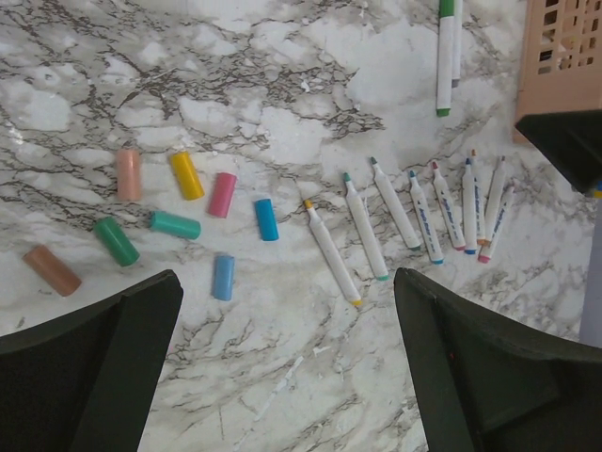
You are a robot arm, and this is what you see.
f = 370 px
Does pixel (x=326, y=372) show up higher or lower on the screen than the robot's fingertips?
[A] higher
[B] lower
[B] lower

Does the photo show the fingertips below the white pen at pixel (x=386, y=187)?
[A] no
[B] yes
[B] yes

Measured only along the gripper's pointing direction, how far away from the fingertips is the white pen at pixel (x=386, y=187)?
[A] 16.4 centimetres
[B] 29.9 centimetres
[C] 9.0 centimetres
[A] 16.4 centimetres

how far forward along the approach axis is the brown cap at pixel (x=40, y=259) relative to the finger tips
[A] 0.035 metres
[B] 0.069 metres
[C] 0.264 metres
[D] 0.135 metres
[A] 0.035 metres

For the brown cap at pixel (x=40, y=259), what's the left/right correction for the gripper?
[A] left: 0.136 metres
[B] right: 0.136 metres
[A] left: 0.136 metres

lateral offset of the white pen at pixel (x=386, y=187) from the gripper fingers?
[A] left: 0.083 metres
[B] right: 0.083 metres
[B] right: 0.083 metres

